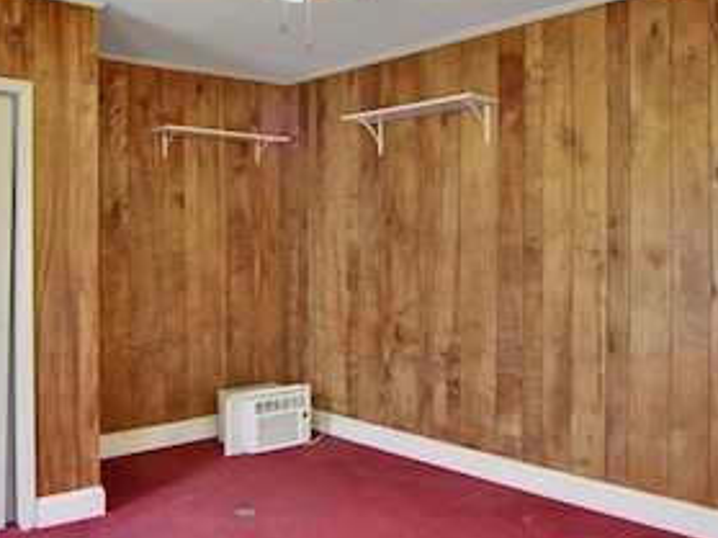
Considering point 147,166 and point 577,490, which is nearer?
point 577,490

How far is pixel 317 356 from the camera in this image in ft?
16.5

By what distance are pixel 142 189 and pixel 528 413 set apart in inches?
102

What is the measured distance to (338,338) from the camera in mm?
4907

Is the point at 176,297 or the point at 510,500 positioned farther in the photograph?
the point at 176,297

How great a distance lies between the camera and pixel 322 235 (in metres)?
4.98

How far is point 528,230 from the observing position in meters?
3.93

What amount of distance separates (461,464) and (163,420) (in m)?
1.84

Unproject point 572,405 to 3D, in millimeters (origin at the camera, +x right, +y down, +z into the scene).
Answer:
(1014, 668, 3781)

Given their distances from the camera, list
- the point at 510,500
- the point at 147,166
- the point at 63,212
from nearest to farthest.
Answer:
the point at 63,212 → the point at 510,500 → the point at 147,166

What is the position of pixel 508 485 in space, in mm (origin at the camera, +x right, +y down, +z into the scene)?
(748, 1129, 3982)

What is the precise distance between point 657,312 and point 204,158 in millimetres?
2789

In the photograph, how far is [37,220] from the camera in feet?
10.2

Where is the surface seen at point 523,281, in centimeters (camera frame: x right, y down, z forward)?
(82, 7, 396)

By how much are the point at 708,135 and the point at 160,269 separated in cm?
302

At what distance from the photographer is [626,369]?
3.60 meters

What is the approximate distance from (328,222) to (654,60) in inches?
86.5

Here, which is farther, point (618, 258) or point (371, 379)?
point (371, 379)

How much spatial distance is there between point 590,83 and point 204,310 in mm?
2632

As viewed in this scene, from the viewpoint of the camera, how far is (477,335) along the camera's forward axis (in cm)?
415

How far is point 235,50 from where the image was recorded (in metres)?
4.22

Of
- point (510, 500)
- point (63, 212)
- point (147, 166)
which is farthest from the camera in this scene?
point (147, 166)

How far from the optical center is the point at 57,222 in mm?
3174
